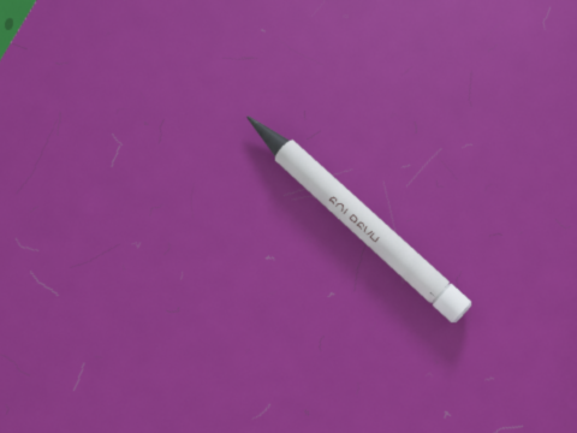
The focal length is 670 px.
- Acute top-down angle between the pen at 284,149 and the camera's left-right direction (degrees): 45
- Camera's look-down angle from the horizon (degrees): 74
